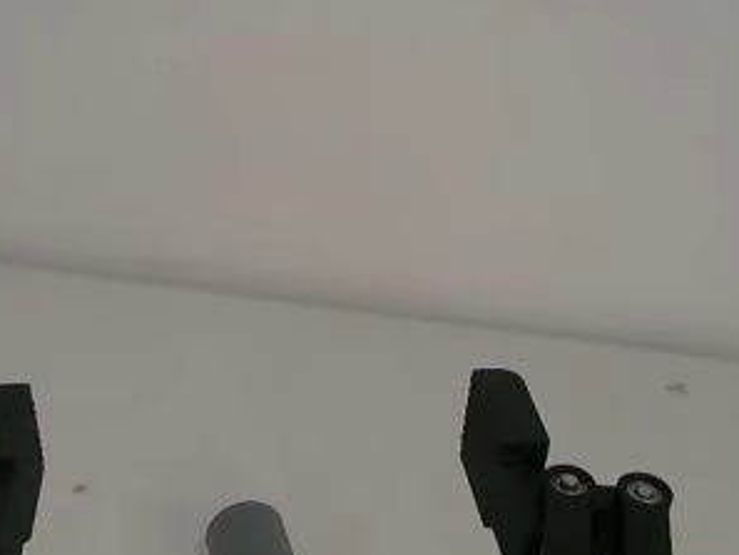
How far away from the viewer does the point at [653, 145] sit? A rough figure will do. 45 centimeters
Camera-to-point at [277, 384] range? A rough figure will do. 42 centimeters
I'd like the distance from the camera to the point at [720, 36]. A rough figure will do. 42 centimeters
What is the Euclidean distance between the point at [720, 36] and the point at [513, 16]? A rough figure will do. 8 centimeters
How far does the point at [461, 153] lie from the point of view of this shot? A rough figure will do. 46 centimeters
